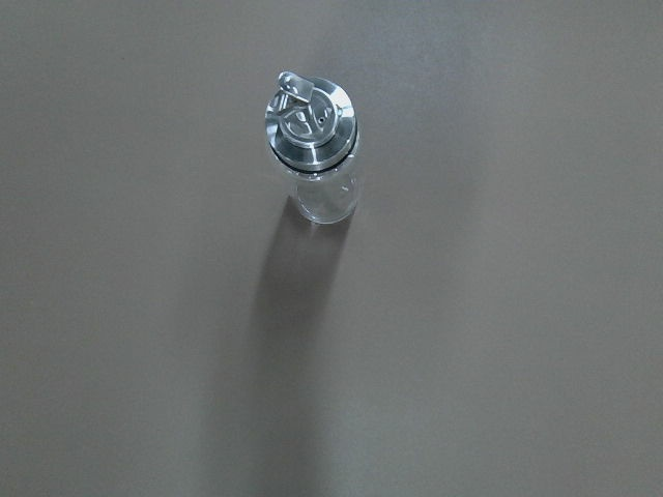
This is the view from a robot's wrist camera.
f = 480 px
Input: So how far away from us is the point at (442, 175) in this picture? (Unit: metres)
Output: It's roughly 0.428 metres from the lens.
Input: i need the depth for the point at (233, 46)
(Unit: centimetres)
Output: Approximately 44.5 centimetres.
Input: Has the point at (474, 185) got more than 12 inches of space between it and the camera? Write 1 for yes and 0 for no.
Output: 1
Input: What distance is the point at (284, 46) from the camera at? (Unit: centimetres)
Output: Somewhere near 44.4 centimetres.
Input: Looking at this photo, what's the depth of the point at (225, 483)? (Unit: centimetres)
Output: 40.7 centimetres, roughly.
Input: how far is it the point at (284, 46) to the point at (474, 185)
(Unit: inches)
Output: ~8.5 inches
